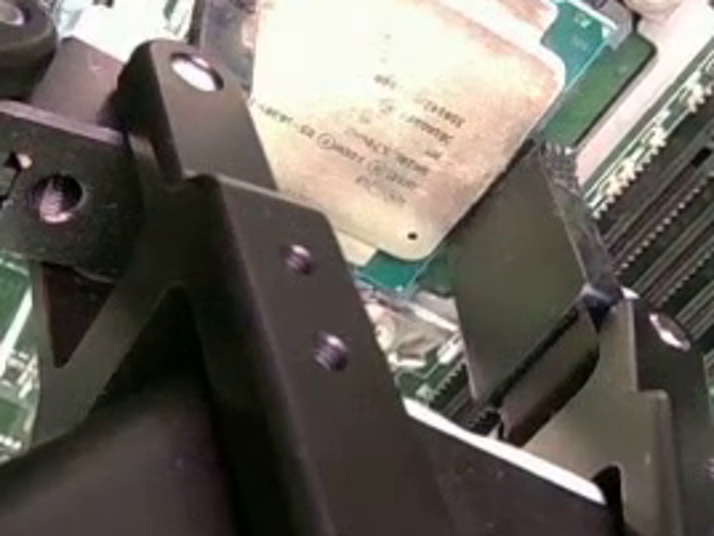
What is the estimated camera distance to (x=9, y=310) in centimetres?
18.2

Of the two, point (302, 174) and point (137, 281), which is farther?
point (302, 174)

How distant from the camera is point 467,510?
87mm

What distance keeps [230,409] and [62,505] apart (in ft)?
0.053

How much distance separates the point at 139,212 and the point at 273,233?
2.7 centimetres

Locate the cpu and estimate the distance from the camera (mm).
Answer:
(398,89), 151 mm

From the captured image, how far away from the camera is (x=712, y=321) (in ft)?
0.604

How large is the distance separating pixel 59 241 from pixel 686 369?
7.1 centimetres

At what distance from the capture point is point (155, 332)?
3.79 inches

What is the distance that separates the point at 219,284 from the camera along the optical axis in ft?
0.285

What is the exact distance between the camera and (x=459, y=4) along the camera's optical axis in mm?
145

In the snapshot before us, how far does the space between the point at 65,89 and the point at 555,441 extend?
6.7cm

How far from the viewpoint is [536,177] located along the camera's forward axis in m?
0.153

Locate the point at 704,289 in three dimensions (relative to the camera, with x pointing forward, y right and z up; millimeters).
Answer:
(180, 58, -4)

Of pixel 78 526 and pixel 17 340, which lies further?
pixel 17 340

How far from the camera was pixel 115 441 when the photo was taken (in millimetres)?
75

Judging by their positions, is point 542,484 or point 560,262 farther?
point 560,262

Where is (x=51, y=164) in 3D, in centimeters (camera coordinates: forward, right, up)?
(10.9, -3.2, 1.1)
